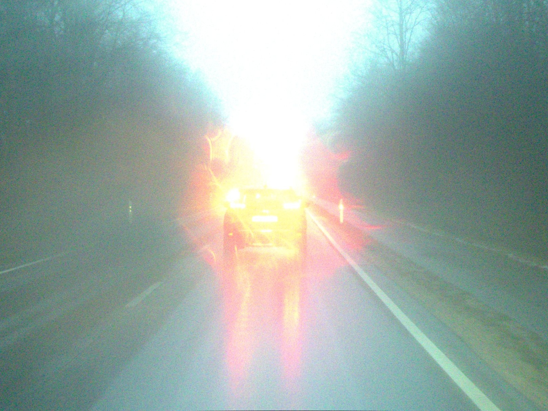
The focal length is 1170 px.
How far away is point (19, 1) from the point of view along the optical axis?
216ft

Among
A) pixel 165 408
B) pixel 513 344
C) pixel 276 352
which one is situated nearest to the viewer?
pixel 165 408

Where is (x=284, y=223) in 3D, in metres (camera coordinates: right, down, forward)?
(0.21, 0.36, 23.39)

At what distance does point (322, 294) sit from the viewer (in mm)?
23477

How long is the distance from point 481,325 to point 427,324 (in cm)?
112

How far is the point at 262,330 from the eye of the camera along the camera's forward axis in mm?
23278

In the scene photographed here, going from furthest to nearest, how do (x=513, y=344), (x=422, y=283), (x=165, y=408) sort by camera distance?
(x=422, y=283) > (x=513, y=344) > (x=165, y=408)

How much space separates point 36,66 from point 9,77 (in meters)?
1.96

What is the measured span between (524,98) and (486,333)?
32041mm

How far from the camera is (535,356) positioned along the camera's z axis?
10962mm

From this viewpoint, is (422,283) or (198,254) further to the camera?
(198,254)

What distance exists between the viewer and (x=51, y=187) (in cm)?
5190

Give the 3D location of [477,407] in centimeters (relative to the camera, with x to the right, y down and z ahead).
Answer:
(148, 145, 848)

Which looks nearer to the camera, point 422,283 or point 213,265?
point 422,283

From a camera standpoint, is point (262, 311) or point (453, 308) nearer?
point (453, 308)

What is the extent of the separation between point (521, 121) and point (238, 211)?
2552 centimetres

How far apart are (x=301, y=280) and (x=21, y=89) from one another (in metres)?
46.0

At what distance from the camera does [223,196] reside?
2329 centimetres

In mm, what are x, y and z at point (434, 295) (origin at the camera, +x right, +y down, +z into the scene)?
(2328, 1301, 17041)

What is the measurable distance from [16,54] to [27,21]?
6.68ft

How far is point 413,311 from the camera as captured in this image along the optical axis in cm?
1371

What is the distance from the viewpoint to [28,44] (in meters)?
66.2

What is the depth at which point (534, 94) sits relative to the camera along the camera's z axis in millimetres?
43435
